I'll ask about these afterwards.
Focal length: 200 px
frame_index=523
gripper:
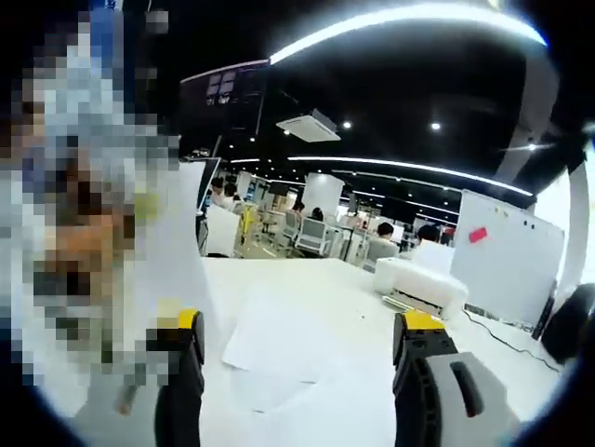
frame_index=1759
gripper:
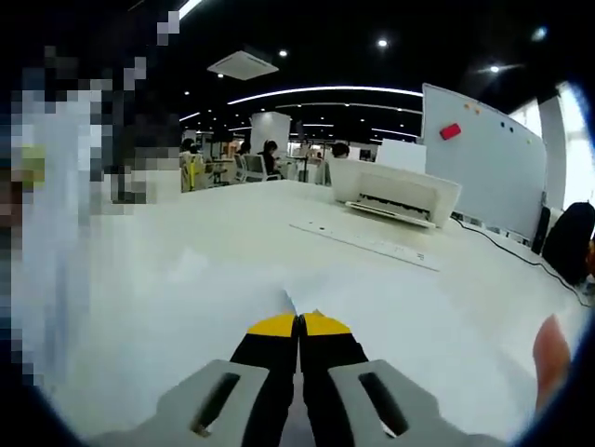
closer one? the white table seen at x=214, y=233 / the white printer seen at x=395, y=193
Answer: That's the white table.
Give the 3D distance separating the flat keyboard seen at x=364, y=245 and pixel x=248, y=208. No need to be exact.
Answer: Straight line: 1 foot.
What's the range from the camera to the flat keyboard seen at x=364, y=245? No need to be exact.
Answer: It's roughly 1 foot from the lens.
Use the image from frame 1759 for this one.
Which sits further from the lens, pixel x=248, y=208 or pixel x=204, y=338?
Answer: Pixel x=248, y=208 is deeper.
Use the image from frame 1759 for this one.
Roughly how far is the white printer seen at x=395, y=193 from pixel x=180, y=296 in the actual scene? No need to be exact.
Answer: I'd say 2 feet.
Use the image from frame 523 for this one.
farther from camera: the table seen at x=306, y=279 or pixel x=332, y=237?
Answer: Pixel x=332, y=237, I'd say.
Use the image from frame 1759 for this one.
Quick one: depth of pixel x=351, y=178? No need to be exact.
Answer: That's 2 feet.
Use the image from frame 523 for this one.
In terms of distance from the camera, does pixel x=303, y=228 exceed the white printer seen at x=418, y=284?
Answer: yes
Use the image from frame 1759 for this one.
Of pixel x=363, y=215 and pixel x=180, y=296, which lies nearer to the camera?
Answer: Should be pixel x=180, y=296.
